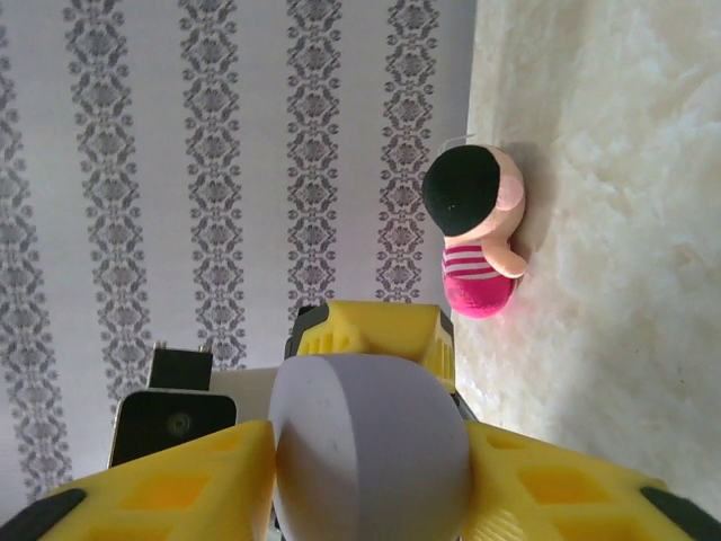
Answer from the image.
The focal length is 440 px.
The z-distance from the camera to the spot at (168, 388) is 6.7 in.
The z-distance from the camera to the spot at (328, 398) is 3.1 in.
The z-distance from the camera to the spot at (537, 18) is 16.3 in.
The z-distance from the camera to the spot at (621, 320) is 12.3 in.
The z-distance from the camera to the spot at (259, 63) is 23.0 in.
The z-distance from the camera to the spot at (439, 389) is 3.3 in.
